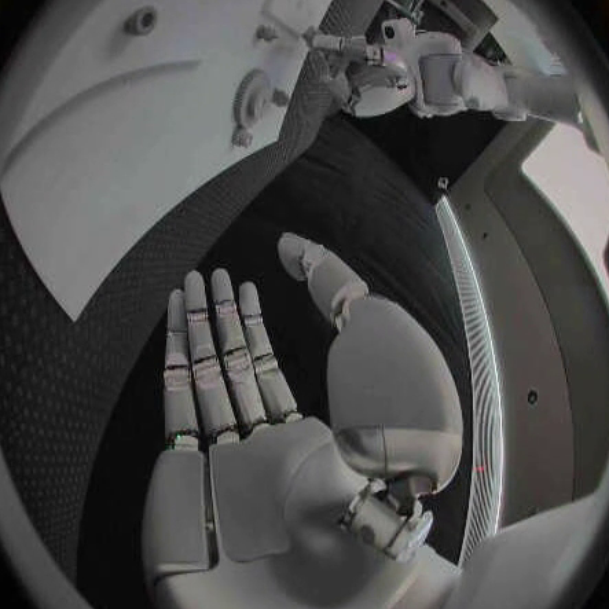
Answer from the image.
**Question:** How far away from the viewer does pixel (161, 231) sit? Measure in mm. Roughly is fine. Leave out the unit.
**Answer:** 158

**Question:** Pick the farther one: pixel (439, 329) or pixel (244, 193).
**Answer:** pixel (439, 329)

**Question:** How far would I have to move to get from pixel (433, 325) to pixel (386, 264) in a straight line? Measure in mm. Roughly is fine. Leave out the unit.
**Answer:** 528

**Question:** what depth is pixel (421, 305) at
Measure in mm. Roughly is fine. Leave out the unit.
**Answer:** 1201

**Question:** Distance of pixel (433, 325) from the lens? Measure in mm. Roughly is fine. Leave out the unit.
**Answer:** 1194

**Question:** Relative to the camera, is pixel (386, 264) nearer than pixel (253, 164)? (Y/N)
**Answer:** N

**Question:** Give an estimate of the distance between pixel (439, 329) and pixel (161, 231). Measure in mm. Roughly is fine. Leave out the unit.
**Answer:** 1598

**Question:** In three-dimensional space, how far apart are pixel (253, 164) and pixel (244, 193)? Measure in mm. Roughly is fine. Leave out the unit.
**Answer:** 49

